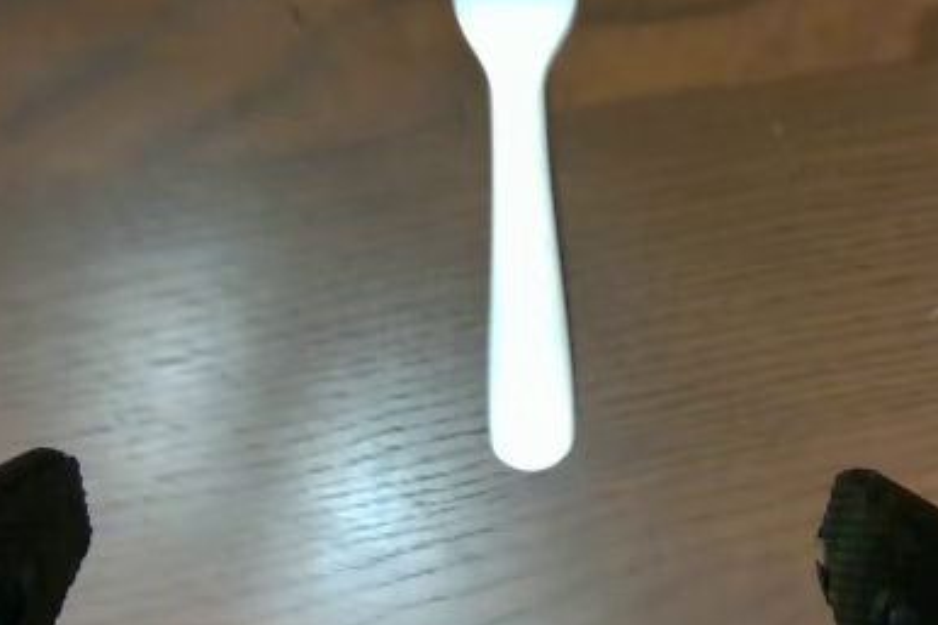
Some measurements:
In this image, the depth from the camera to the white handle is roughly 20.0 cm.
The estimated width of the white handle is 1.7 cm.
